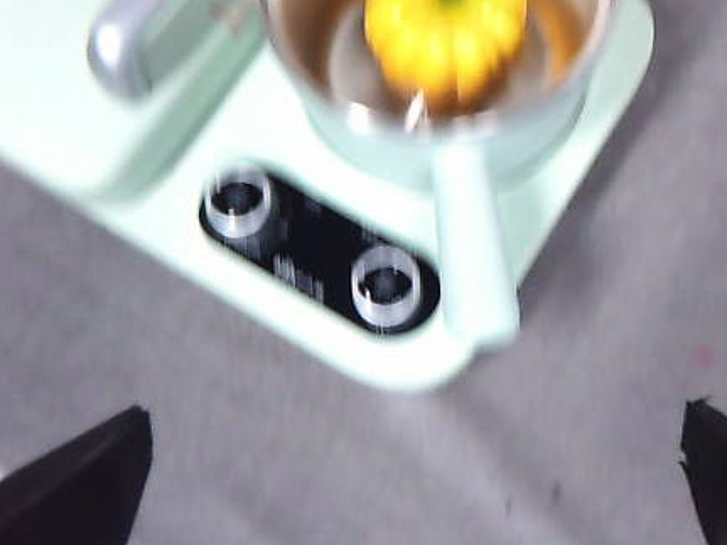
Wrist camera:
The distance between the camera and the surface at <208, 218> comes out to 390mm.
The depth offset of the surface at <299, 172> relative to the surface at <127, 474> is 277mm.
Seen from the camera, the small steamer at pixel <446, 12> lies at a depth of 346mm.
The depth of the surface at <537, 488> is 397mm.
